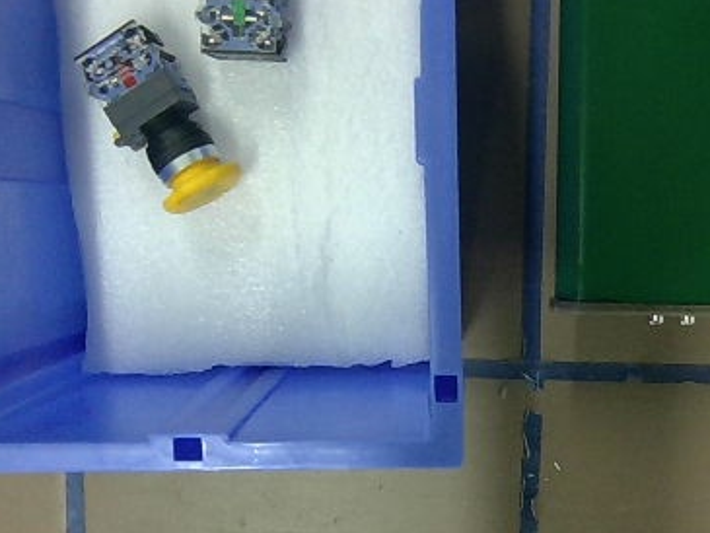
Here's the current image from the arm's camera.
Which has the lower depth value, the spot at pixel column 442, row 8 or the spot at pixel column 314, row 399?
the spot at pixel column 442, row 8
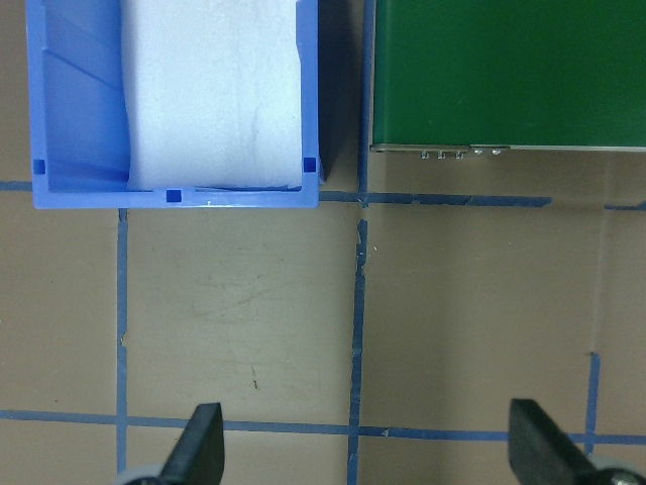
Which has the lower depth value, the spot at pixel column 534, row 111 or the spot at pixel column 194, row 447?
the spot at pixel column 194, row 447
